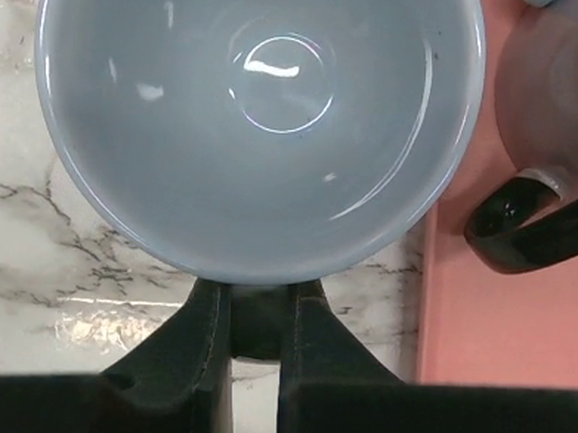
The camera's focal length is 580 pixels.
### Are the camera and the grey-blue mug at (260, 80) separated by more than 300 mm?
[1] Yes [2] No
2

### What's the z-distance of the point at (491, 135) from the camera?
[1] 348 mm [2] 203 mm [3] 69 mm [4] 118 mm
2

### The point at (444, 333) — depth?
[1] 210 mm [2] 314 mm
1

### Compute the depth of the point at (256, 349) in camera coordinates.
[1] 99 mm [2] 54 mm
1

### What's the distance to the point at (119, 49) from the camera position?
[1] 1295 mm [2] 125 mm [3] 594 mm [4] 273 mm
2

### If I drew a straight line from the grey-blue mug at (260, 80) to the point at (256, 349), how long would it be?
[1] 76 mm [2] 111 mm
1

